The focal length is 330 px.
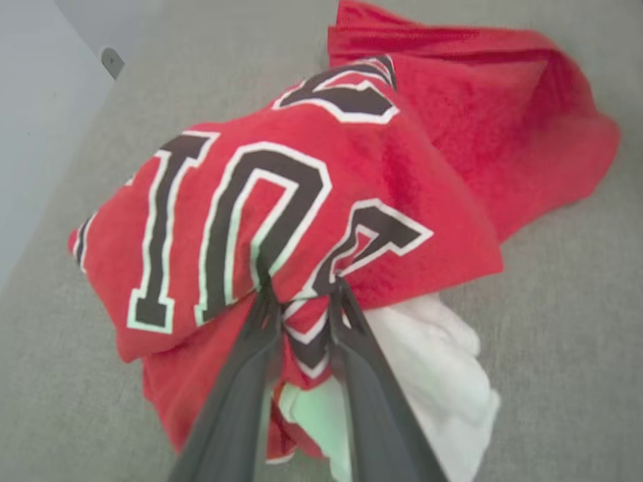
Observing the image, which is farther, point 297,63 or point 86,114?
point 86,114

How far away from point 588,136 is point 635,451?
0.606 feet

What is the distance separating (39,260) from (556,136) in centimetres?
37.8

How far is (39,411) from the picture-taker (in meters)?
0.175

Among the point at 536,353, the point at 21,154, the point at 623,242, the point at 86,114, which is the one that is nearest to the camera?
the point at 536,353

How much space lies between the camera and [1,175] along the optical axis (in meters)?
0.358

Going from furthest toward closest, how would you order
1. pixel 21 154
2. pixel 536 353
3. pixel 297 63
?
pixel 21 154 > pixel 297 63 > pixel 536 353

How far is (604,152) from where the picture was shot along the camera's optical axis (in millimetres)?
215

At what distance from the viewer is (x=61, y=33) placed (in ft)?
1.351

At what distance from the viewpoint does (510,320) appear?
180 millimetres

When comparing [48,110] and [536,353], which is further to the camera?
[48,110]

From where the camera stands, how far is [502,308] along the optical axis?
0.183m

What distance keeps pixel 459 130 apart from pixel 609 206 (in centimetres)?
11.2

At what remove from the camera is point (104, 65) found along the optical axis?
484mm

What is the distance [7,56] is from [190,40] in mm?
213

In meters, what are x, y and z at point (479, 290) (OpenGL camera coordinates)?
(0.090, -0.029, -0.189)

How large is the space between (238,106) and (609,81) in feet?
1.022

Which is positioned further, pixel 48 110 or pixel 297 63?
pixel 48 110

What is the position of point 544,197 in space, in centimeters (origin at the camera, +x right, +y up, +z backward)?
(13.6, 2.7, -20.3)

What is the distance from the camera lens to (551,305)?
0.607ft

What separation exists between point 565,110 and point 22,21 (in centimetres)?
56.2

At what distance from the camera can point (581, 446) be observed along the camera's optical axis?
151 millimetres

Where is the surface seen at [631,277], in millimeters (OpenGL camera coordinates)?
(185, -22, -194)
